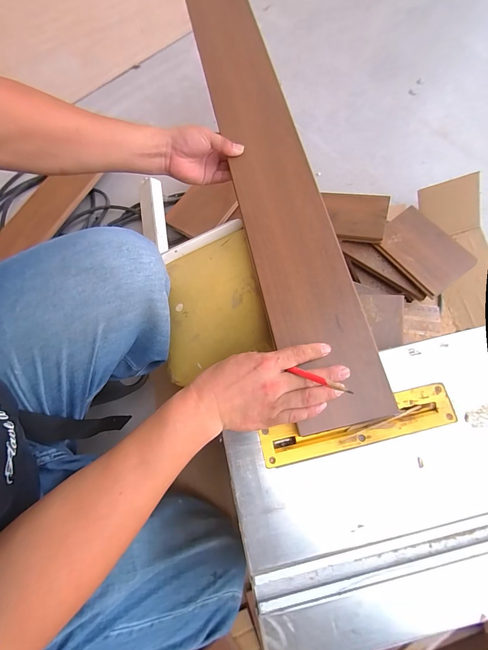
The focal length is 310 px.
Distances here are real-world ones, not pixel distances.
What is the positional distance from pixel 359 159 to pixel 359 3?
694 mm

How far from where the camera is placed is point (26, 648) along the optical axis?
22.5cm

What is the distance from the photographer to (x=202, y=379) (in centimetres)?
35.0

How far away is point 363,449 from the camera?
0.37 m

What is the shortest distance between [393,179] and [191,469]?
0.89 metres

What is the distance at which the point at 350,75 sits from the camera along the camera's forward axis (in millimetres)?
950

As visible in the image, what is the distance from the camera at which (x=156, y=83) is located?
3.276ft

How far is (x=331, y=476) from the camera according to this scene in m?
0.36

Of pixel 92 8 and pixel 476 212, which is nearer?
pixel 476 212

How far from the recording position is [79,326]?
1.109 feet

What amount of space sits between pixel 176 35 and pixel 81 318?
1.15 metres

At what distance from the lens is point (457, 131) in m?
0.92

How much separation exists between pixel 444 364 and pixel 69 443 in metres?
0.54

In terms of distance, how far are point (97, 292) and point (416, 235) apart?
65.0cm

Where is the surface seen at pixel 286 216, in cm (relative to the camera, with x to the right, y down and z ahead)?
(6.3, -16.2, 45.9)

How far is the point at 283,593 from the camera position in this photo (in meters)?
0.34

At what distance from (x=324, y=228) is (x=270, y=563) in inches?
16.91

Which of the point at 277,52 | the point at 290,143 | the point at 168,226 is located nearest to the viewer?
the point at 290,143

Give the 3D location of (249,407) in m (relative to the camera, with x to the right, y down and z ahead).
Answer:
(0.006, 0.091, 0.344)

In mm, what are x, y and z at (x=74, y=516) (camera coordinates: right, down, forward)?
(-144, 162, 263)

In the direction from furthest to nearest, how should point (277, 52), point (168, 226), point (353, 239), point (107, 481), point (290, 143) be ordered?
point (277, 52), point (168, 226), point (353, 239), point (290, 143), point (107, 481)

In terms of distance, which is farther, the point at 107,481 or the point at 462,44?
the point at 462,44

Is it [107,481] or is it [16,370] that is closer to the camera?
[107,481]
